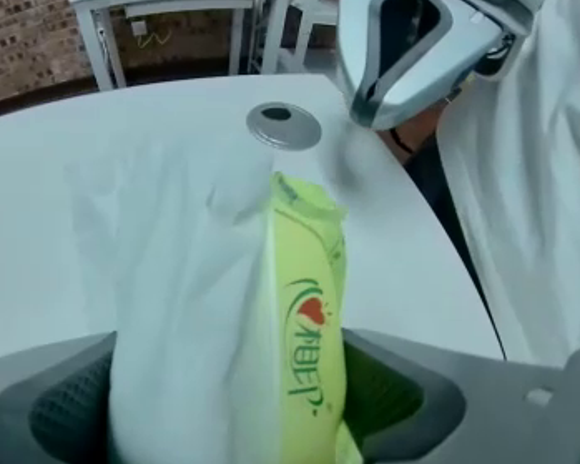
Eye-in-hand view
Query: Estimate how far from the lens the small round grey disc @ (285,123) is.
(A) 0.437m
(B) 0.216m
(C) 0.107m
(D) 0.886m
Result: (B)
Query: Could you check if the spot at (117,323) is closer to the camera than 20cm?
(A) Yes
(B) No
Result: (A)
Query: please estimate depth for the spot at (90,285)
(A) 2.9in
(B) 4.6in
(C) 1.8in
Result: (B)
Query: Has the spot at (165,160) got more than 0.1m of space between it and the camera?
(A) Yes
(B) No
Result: (A)
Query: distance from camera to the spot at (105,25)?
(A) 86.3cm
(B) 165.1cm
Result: (A)
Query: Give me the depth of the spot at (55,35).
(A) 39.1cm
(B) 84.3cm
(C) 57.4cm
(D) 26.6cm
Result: (B)
